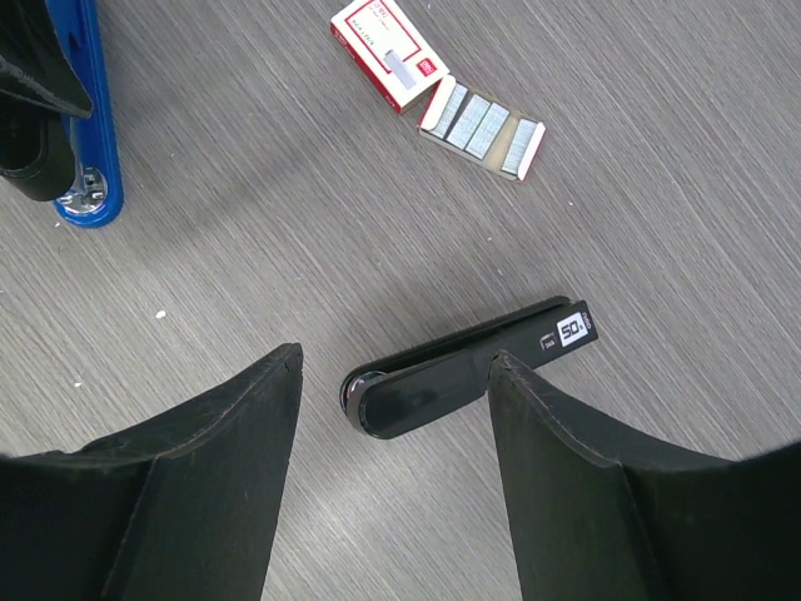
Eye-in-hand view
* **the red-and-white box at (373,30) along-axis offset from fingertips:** 9.0 inches
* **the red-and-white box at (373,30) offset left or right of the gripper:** Left: 0.6 inches
